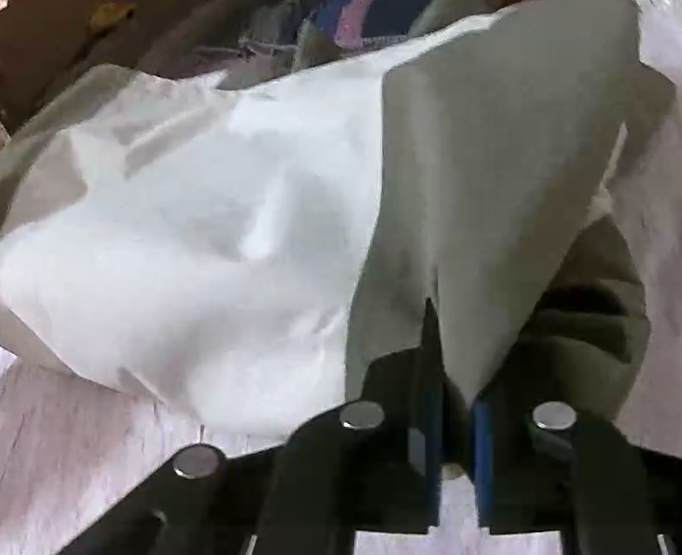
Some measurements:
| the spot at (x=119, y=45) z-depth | 219.6 cm |
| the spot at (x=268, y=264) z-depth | 18.2 cm |
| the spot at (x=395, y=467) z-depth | 7.7 cm |
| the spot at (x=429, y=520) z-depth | 7.2 cm |
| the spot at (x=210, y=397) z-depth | 19.0 cm |
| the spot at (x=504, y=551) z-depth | 16.9 cm |
